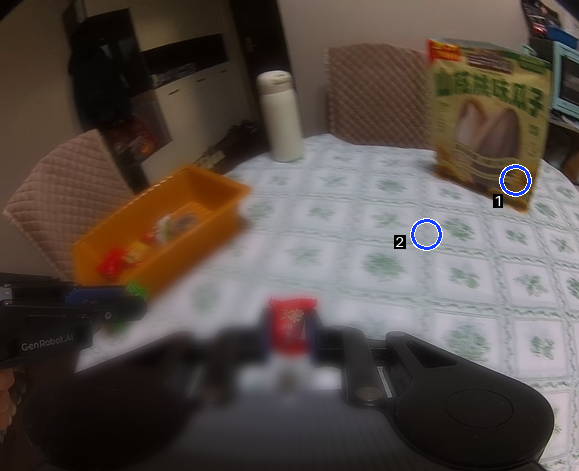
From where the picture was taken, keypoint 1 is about 0.297 meters away.
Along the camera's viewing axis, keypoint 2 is 0.325 meters out.
